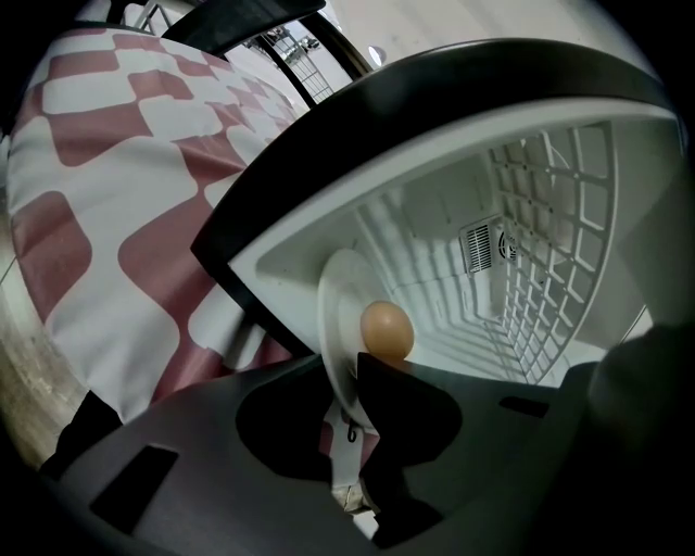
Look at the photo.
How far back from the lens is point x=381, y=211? Point x=381, y=211 is at a depth of 232 mm.
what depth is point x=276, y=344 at Looking through the camera, point x=276, y=344 is about 119 mm away.
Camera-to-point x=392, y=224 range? The distance between the lens and point x=392, y=224 is 241 mm.
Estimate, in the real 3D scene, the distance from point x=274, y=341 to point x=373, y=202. From point x=274, y=341 to point x=373, y=202 it is 215 mm.
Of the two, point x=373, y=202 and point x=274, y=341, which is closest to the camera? Comparing point x=373, y=202 with point x=274, y=341, the nearer to the camera is point x=274, y=341.
